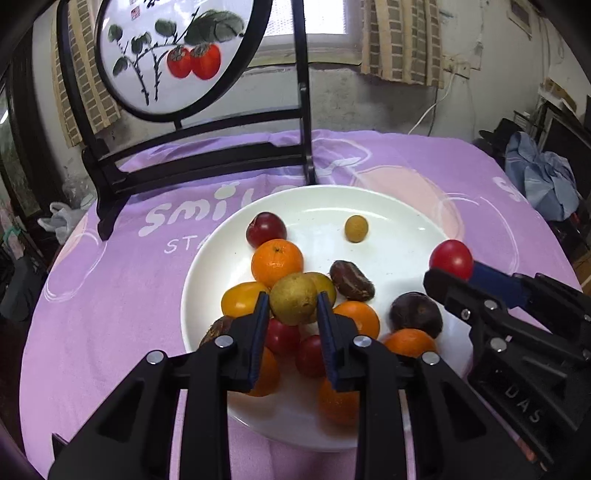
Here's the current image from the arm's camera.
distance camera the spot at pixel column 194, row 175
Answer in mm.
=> roughly 307 mm
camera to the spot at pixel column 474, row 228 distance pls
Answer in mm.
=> roughly 226 mm
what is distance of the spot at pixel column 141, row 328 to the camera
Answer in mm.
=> roughly 181 mm
